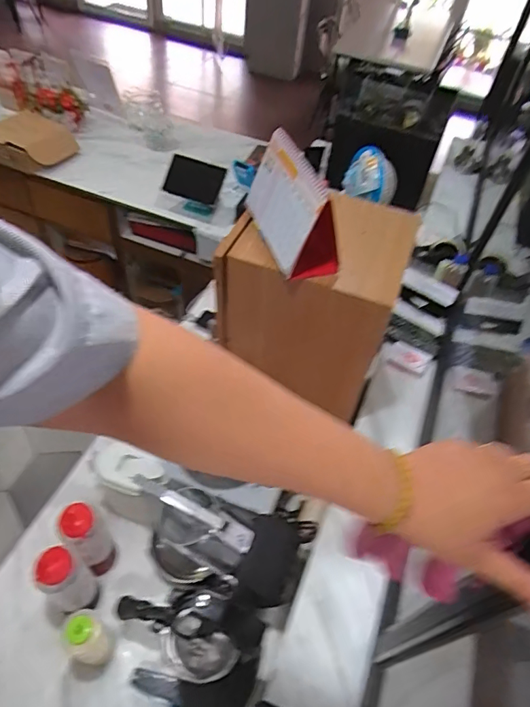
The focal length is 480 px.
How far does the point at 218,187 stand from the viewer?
2.182 meters

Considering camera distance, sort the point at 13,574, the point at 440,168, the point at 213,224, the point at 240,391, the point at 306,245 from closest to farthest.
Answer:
the point at 240,391
the point at 306,245
the point at 13,574
the point at 213,224
the point at 440,168

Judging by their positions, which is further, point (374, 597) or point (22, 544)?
point (22, 544)

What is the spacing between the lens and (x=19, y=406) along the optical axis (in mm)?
229

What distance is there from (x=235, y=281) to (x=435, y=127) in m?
1.975

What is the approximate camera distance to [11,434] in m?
2.018

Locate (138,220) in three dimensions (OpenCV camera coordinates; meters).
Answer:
(-0.559, -0.586, 2.100)

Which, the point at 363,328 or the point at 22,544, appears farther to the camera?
the point at 22,544

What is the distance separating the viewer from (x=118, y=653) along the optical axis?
0.905m

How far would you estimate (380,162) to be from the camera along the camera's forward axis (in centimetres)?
196.2

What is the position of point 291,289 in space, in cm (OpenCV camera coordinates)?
(4.6, -11.2, 83.1)

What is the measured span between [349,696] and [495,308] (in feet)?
3.462

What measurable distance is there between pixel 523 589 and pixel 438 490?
0.082 meters

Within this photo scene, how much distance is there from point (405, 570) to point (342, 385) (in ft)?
1.105

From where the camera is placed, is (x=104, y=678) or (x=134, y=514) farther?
(x=134, y=514)

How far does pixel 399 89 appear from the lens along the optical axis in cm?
220.8

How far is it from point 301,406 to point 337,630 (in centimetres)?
65.3

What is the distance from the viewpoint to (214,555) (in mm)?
861

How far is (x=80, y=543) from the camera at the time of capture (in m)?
0.835

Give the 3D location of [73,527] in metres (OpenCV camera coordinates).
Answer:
(-0.333, 0.303, 0.826)

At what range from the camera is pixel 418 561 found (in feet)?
2.656

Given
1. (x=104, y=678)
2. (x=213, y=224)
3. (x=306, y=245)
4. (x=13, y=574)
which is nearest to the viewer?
(x=306, y=245)

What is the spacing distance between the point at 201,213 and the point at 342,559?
66.86 inches
